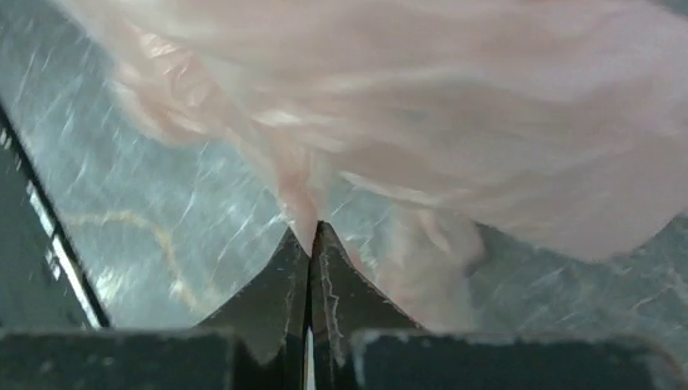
how far away is point 338,208 from the camera in this shot
Report lengths in cm. Number only. Answer: 23.4
what is distance of point 557,269 to the camera
Report lengths in cm. Number only. Answer: 21.3
How far away does point 344,231 sit from the point where this was shot (cm)? Number only. Answer: 23.5
Which has the lower depth value, point 621,254 or point 78,384? Answer: point 78,384
